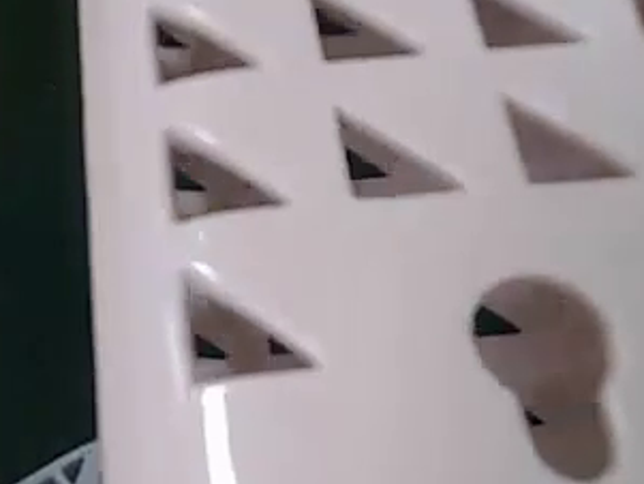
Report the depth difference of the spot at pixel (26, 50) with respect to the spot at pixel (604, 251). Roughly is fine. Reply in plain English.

The camera's distance to the spot at pixel (26, 50) is greater than its distance to the spot at pixel (604, 251) by 11cm.

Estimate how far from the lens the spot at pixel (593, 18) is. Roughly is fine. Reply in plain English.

The z-distance from the camera to the spot at pixel (593, 18) is 11cm.

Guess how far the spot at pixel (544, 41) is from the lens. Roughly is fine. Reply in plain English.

The distance from the camera to the spot at pixel (544, 41) comes out to 11cm.

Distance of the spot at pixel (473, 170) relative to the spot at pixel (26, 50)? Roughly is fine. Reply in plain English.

The estimated distance from the spot at pixel (473, 170) to the spot at pixel (26, 50) is 13cm.

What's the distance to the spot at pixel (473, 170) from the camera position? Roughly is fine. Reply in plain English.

The z-distance from the camera to the spot at pixel (473, 170) is 10cm.

